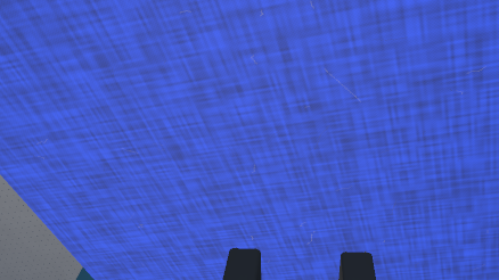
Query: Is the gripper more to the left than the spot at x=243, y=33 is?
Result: nope
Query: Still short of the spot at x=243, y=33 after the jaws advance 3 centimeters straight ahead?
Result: yep
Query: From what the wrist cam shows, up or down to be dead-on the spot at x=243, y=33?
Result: up
